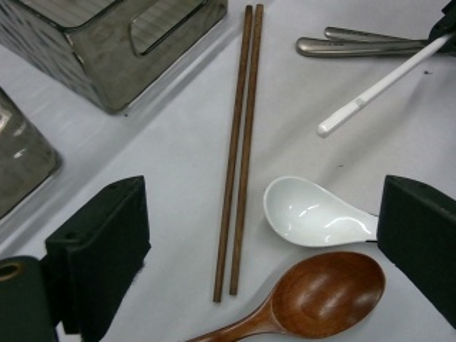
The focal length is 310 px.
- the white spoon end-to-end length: 6.4 cm.
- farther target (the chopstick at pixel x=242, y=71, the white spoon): The chopstick.
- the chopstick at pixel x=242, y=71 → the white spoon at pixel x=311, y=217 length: 13.0 cm.
